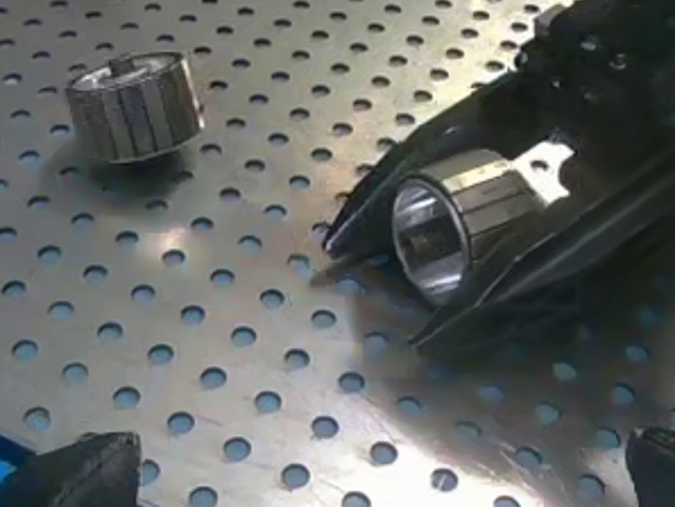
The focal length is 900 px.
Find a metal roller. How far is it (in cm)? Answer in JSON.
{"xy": [137, 107], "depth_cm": 25.2}
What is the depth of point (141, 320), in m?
0.23
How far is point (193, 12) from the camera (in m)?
0.33
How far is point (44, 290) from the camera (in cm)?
23.4
